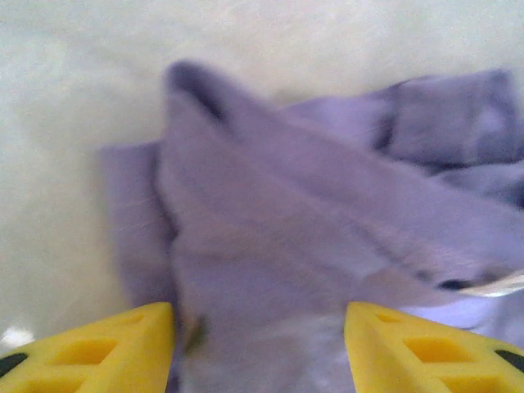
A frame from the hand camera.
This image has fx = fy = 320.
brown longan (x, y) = brown longan not found
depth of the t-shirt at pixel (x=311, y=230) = 9 centimeters
